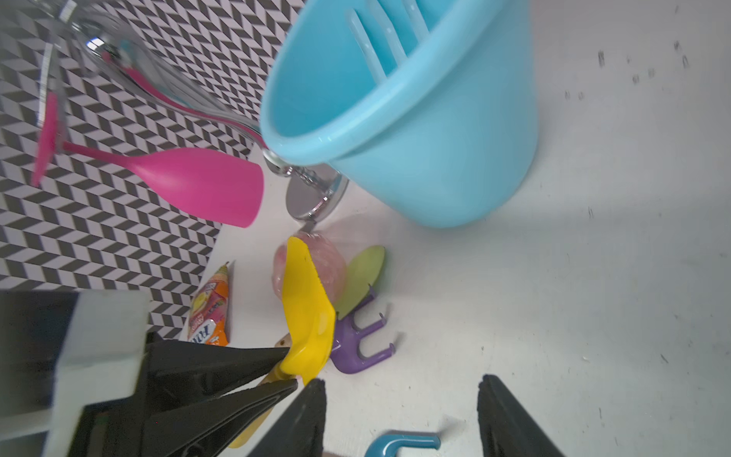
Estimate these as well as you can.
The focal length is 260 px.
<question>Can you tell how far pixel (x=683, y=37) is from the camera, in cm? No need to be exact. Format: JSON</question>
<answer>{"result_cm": 20}</answer>
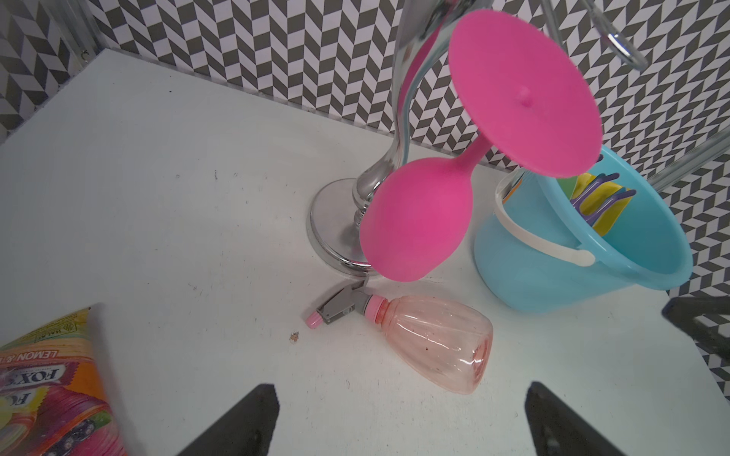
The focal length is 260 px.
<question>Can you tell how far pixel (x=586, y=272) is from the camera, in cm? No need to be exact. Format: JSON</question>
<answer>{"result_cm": 28}</answer>
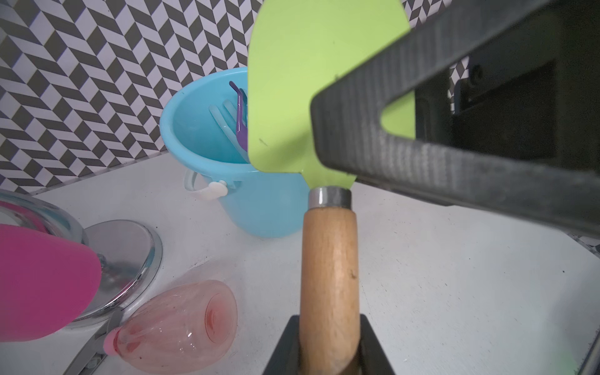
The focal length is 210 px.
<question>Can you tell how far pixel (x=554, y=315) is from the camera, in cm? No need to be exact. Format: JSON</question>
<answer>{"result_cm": 31}</answer>
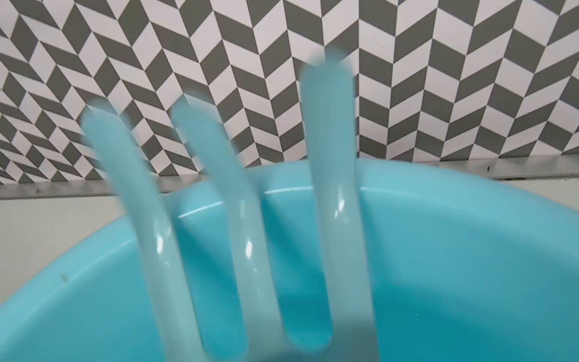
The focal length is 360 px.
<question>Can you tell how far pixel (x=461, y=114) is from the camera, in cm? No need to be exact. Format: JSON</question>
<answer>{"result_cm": 32}</answer>
